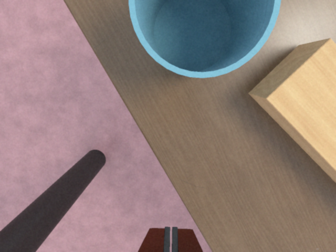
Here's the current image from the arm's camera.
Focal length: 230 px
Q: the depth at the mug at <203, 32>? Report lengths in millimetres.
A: 201
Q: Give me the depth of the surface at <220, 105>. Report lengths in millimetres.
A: 220
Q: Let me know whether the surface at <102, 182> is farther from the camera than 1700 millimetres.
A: no
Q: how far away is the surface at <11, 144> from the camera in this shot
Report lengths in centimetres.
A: 100.5
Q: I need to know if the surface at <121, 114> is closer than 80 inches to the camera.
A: yes
